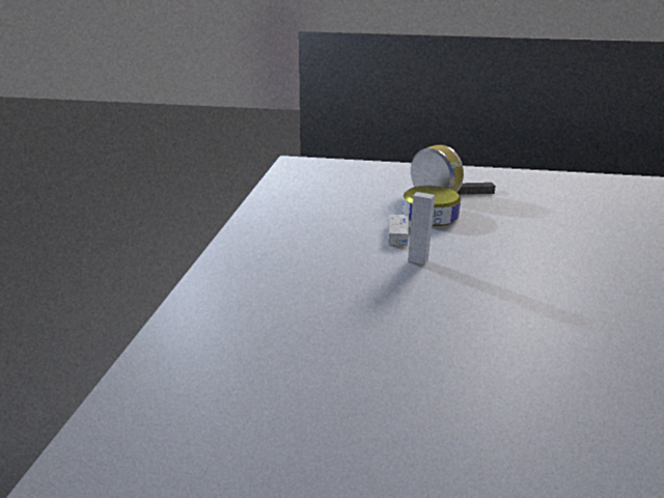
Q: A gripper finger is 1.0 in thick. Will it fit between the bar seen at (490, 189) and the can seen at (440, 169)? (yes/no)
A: no
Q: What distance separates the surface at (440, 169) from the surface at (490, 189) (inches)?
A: 4.7 in
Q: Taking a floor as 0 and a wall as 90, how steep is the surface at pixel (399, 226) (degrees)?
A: 0°
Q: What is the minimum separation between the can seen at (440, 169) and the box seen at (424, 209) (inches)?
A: 7.4 in
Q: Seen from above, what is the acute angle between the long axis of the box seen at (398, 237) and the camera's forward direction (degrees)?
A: 6°
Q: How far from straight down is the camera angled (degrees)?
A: 63°
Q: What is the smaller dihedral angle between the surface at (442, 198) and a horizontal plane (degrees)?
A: 1°
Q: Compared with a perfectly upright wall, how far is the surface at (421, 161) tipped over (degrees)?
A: 1°
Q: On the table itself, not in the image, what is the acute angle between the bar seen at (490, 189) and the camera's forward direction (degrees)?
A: 83°
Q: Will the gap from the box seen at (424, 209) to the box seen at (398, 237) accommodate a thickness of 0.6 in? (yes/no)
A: yes
